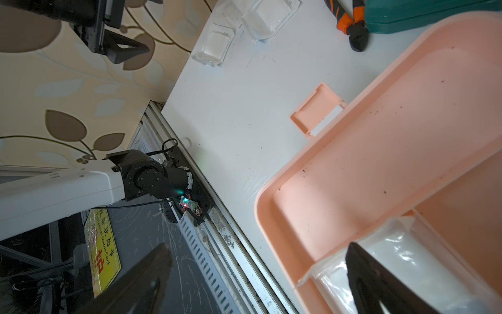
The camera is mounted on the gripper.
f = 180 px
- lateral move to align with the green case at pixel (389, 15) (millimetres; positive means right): +173
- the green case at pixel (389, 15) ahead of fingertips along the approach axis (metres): 0.22
